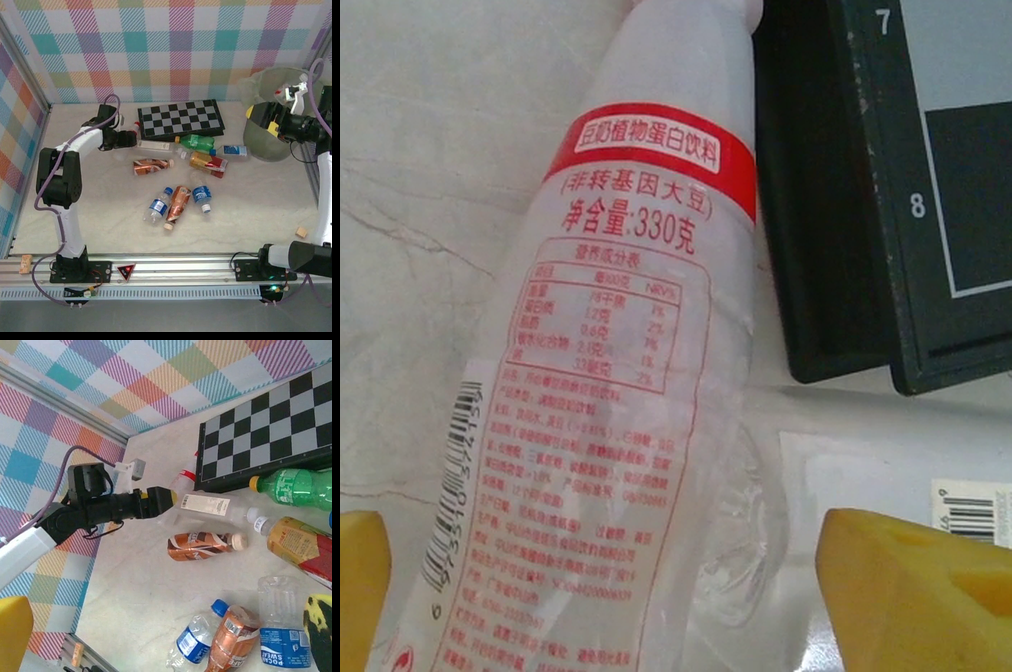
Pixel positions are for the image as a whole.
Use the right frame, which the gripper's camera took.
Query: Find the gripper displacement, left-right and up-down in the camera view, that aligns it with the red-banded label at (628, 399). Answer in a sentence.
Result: Move the gripper 0cm right and 2cm up.
